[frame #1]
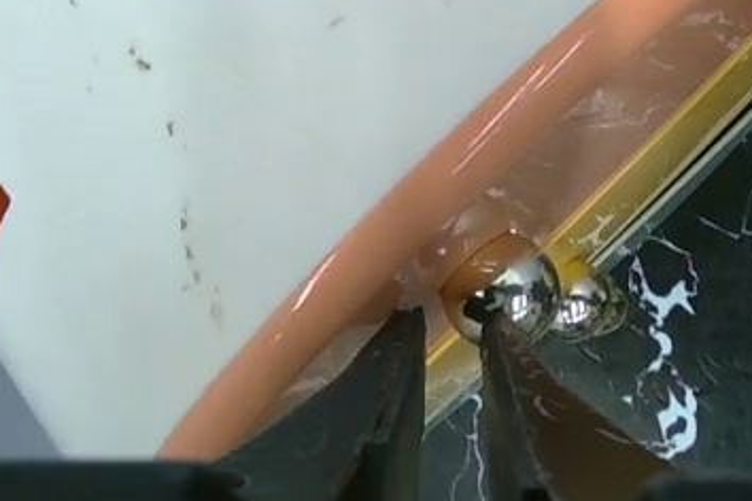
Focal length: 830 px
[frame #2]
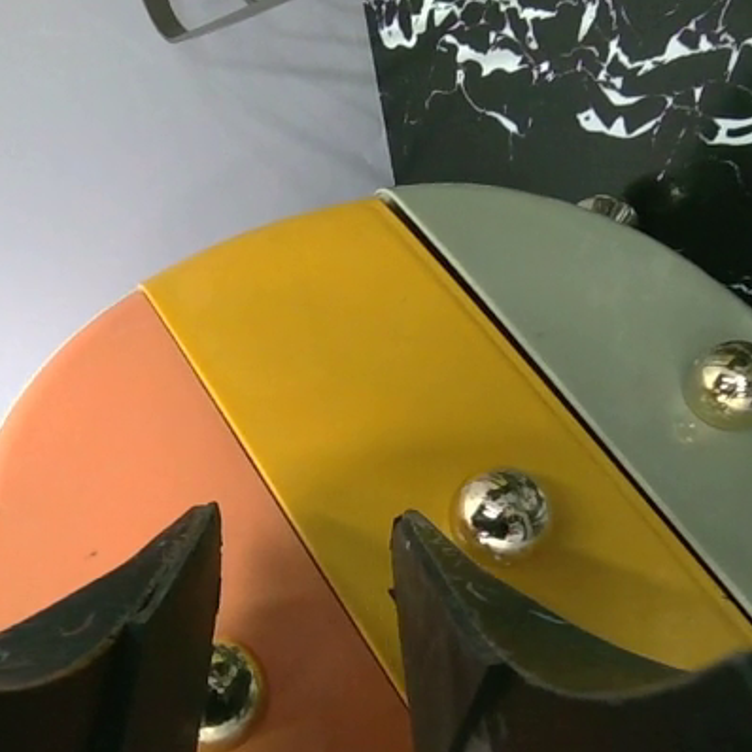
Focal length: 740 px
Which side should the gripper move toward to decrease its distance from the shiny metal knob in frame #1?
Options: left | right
right
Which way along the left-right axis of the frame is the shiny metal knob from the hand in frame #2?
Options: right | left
left
